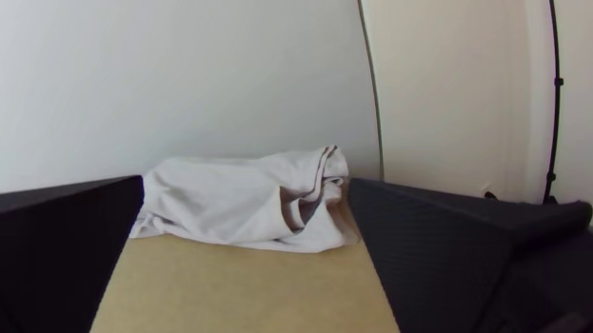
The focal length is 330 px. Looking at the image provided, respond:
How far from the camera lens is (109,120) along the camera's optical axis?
502mm

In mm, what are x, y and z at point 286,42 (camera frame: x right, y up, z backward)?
(-15, 241, -607)

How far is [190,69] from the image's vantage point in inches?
21.31

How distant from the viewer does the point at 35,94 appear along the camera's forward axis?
16.69 inches

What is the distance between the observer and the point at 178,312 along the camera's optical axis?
10.21 inches

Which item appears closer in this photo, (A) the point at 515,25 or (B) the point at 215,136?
(B) the point at 215,136

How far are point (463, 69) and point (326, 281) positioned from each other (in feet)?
2.72

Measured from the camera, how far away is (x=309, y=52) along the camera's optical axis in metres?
0.64

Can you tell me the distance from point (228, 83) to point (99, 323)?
46.4cm

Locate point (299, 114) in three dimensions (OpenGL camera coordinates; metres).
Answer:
(0.006, 0.105, -0.663)

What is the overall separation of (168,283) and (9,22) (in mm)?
511

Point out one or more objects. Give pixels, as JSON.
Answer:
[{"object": "shirt", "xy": [234, 200]}]

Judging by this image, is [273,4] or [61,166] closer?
[61,166]

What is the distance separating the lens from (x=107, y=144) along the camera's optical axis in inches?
20.11

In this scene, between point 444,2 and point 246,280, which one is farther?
point 444,2

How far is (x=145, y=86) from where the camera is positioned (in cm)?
51.3

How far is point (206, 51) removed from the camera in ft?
1.78

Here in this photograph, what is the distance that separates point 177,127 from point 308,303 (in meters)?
0.42
